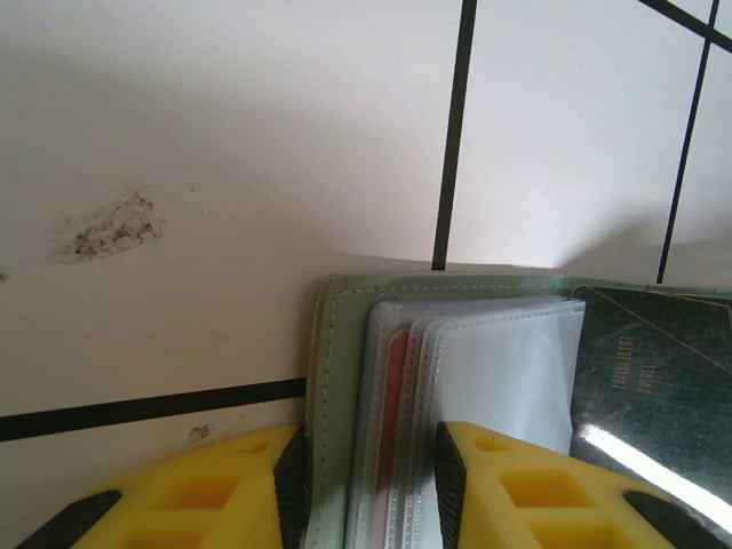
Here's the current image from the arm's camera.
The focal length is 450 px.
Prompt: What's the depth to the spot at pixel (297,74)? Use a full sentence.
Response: The spot at pixel (297,74) appears at a camera distance of 3.1in.

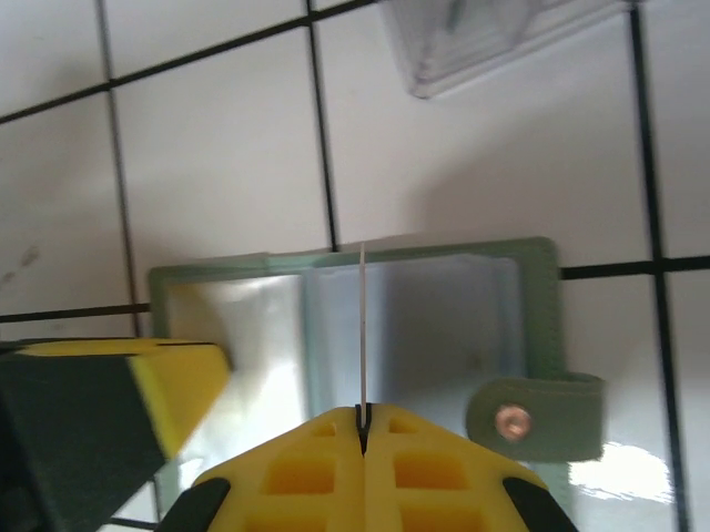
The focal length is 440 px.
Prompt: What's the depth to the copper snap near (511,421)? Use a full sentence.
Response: The copper snap near (511,421) appears at a camera distance of 5.1in.

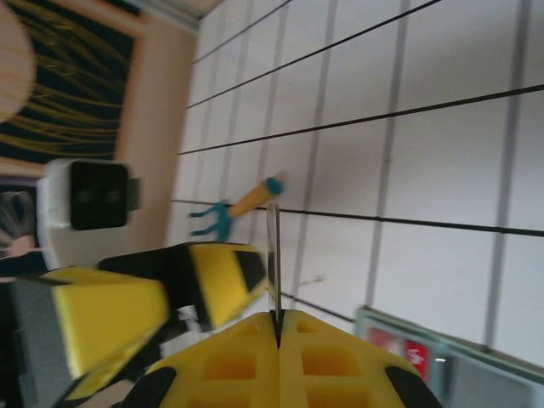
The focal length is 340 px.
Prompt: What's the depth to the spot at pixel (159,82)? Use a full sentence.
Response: The spot at pixel (159,82) appears at a camera distance of 29.5in.

